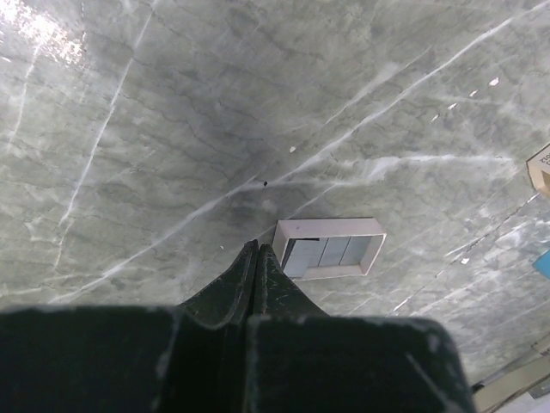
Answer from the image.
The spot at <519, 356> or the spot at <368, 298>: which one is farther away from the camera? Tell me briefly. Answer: The spot at <519, 356>, by depth.
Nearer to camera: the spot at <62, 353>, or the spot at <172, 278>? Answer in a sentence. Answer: It's the spot at <62, 353>.
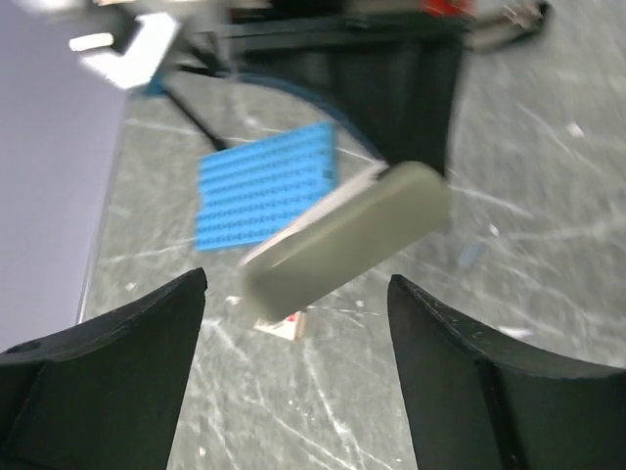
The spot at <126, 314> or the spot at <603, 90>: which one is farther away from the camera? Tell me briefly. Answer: The spot at <603, 90>, by depth.
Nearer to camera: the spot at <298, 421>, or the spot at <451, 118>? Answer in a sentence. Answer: It's the spot at <451, 118>.
